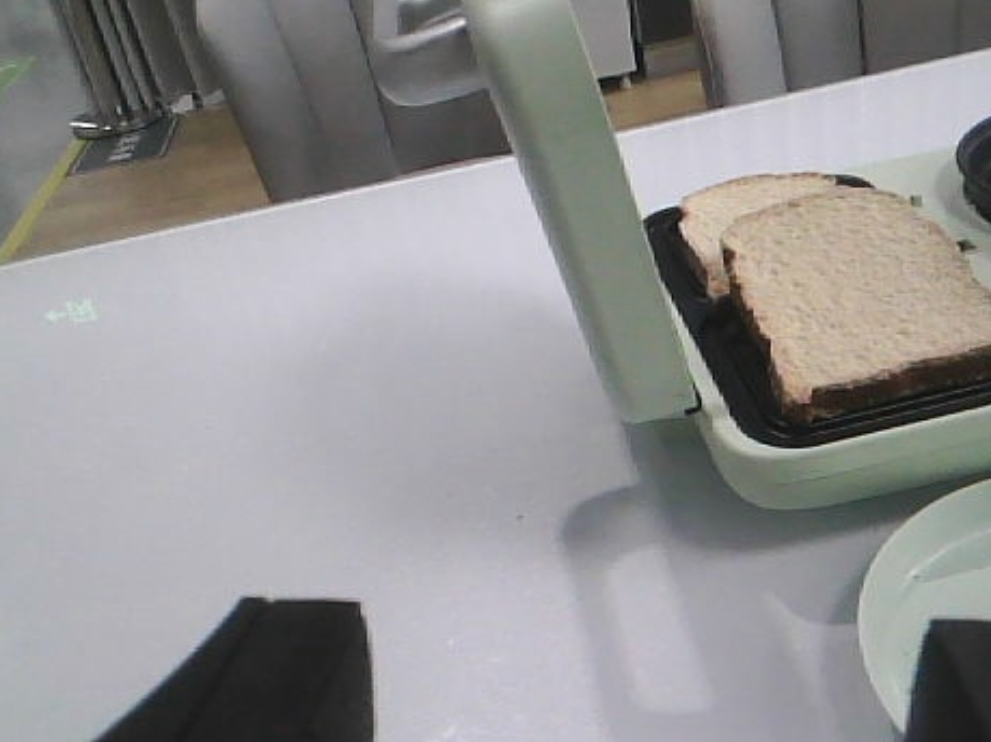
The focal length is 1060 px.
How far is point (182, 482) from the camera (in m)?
0.57
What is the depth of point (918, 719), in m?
0.11
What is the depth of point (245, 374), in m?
0.65
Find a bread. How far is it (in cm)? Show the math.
Location: (864, 305)
Edge pixels: (748, 322), (970, 270)
Size in pixels = √((970 - 748)² + (322 - 270)²) = 228 px
Actual size ≈ 10.1 cm
Distance = focal length × actual size / size in pixels = 1060 × 10.1 / 228 = 47.0 cm
